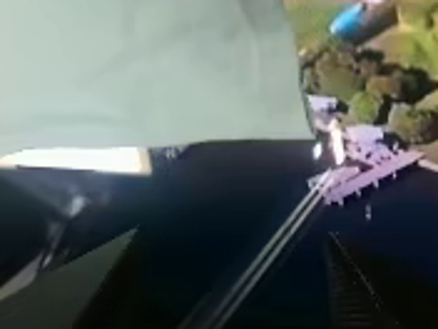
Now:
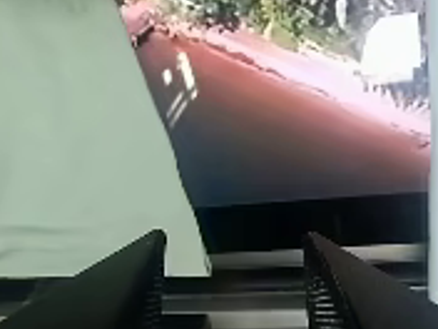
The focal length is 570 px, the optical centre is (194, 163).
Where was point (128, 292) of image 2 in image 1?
on the gripper
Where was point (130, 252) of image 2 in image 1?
on the gripper
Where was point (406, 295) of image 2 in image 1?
on the gripper
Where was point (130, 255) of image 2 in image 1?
on the gripper
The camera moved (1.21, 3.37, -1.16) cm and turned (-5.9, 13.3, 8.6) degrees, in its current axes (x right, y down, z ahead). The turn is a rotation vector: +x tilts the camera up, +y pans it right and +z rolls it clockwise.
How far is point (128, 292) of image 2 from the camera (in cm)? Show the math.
Match in image 1: it moves with the camera, so can't triangulate
Depth ≈ 13.1 cm
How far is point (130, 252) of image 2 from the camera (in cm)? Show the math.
Match in image 1: it moves with the camera, so can't triangulate
Depth ≈ 14.5 cm
